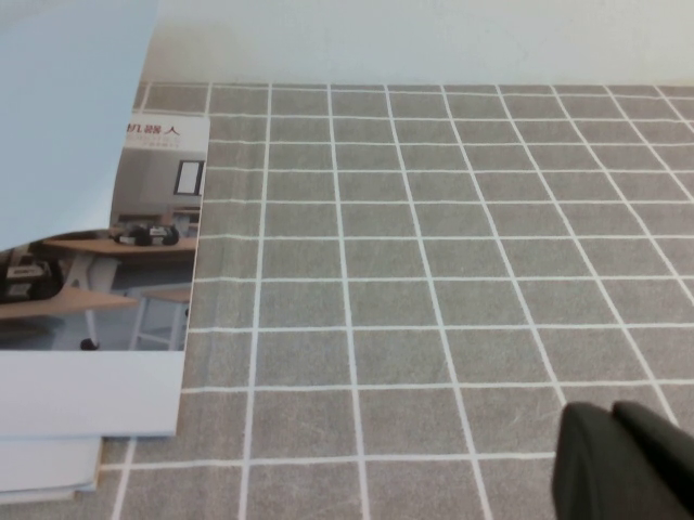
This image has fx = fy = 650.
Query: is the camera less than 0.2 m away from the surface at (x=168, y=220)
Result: no
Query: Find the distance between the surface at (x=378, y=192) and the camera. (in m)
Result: 0.422 m
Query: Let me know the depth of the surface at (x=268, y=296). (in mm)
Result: 343 mm
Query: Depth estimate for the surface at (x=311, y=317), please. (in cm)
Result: 33.3 cm
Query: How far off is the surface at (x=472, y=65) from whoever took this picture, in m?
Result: 0.530 m
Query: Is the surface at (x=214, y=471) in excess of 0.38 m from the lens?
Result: no
